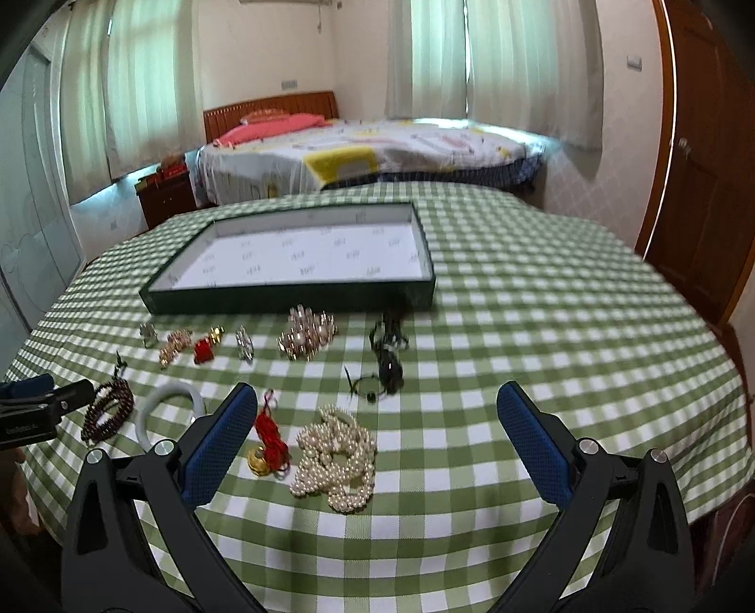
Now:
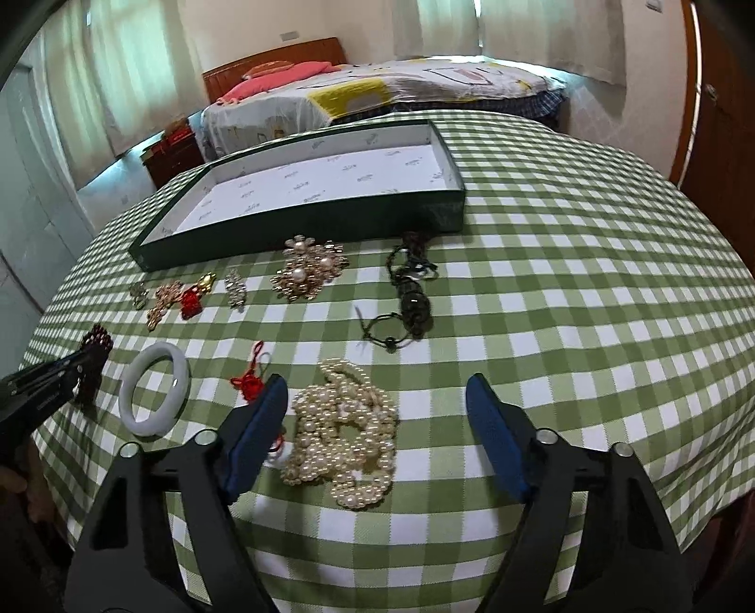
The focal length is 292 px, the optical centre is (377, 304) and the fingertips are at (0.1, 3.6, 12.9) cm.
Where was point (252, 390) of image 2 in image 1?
[266, 425]
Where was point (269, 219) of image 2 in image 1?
[275, 290]
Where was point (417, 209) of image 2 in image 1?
[395, 290]
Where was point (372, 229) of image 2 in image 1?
[358, 303]
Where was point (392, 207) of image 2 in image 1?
[375, 289]
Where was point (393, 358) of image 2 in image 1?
[373, 408]
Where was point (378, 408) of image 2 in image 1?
[363, 441]
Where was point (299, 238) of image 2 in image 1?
[300, 308]
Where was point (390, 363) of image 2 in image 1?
[370, 411]
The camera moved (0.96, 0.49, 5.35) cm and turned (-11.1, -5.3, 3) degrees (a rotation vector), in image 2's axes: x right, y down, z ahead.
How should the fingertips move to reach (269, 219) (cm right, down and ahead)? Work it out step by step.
In image 1: (275, 290)
Lens distortion: too large to triangulate
Depth ≈ 19.9 cm
Right of the camera ≈ -8.1 cm
Down from the camera ≈ -6.3 cm
From the fingertips = (right, down, depth) - fingertips = (-8.1, -6.3, 19.9) - (0.1, 3.6, 12.9) = (-8.2, -9.9, 7.0) cm
If I closed now, would that point be between the fingertips? no
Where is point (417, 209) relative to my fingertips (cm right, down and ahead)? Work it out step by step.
In image 1: (395, 290)
Lens distortion: too large to triangulate
Depth ≈ 19.1 cm
Right of the camera ≈ 2.7 cm
Down from the camera ≈ -6.5 cm
From the fingertips = (right, down, depth) - fingertips = (2.7, -6.5, 19.1) - (0.1, 3.6, 12.9) = (2.6, -10.1, 6.2) cm
If I closed now, would that point be between the fingertips? no
